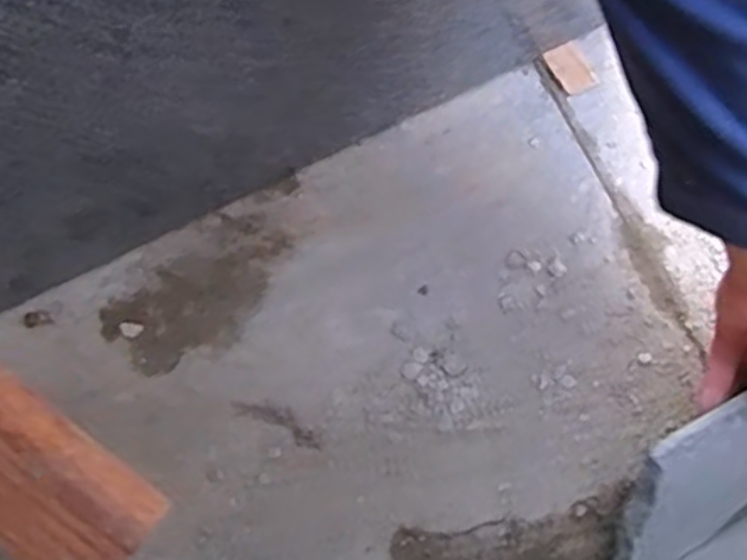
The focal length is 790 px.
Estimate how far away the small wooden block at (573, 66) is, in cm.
64.2
